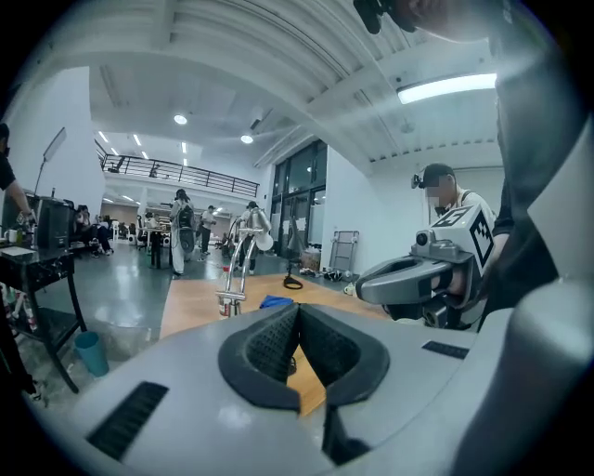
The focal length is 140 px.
**What's the camera-distance offset of the spot at pixel column 222, row 170 beyond the spot at pixel column 400, row 139?**
around 3.41 m

**What's the depth of the spot at pixel column 288, row 204 in this frame?**
around 5.30 m

**how far is the spot at pixel column 393, row 157 from the spot at pixel column 405, row 152 in real life**
around 0.28 m

**Estimate the camera's range to the spot at pixel column 236, row 166.**
around 5.52 m

